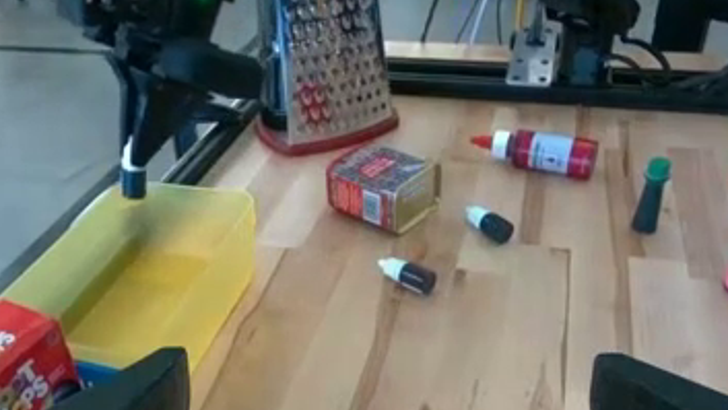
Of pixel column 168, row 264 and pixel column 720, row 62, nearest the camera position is pixel column 168, row 264.
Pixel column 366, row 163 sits 52.6 cm from the camera.
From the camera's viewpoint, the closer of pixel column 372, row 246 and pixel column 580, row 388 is pixel column 580, row 388.
